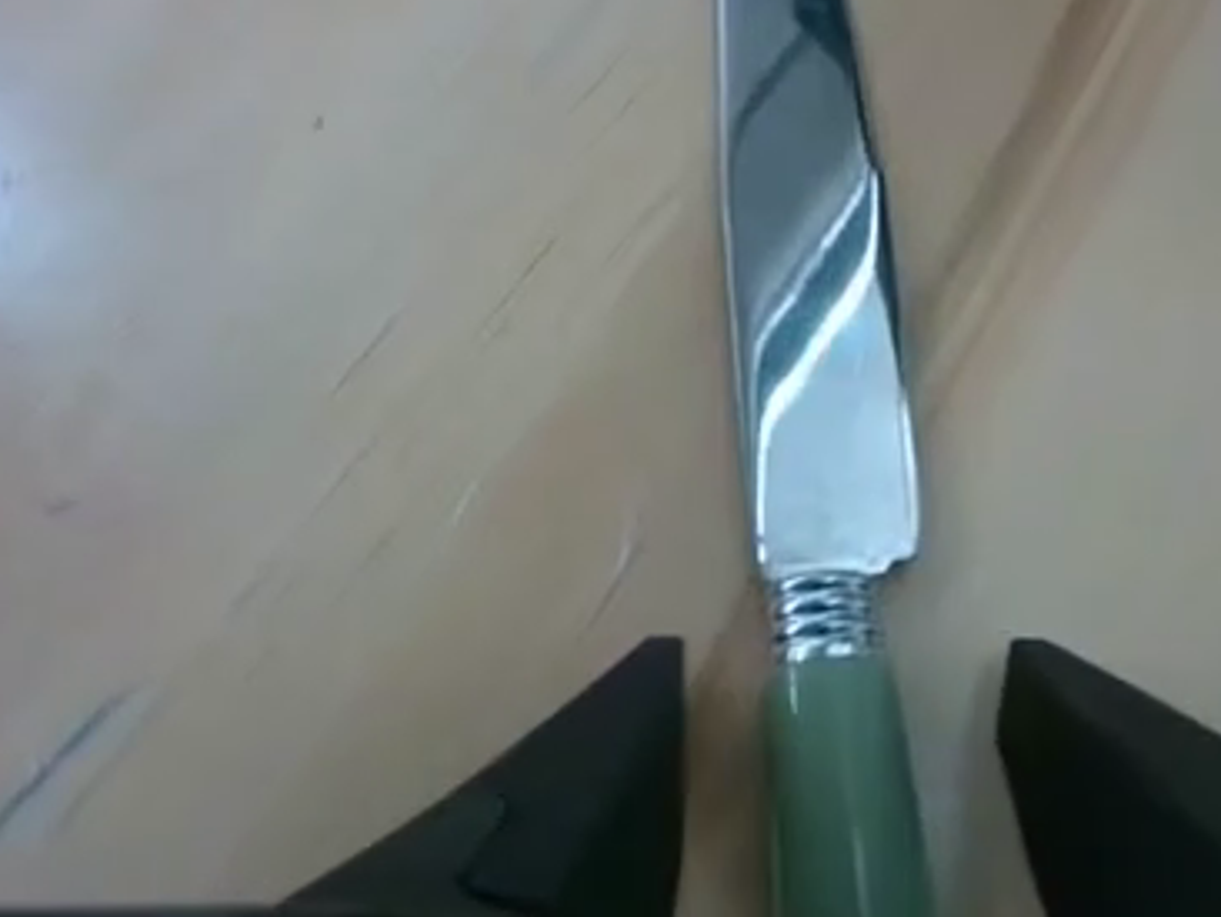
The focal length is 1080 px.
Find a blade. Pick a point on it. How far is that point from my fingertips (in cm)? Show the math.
Where the fingertips would meet: pixel (853, 687), depth ≈ 11.0 cm
Blade: pixel (815, 305), depth ≈ 10.3 cm
Forward = object depth - fingertip depth = 10.3 - 11.0 = -0.7 cm
Right of the fingertips ≈ -0.4 cm
Down from the fingertips ≈ -3.7 cm
Distance = √(forward² + right² + down²) = √((-0.7)² + (-0.4)² + (-3.7)²) = 3.8 cm
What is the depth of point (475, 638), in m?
0.105
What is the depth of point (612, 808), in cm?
7.0
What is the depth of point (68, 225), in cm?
12.1
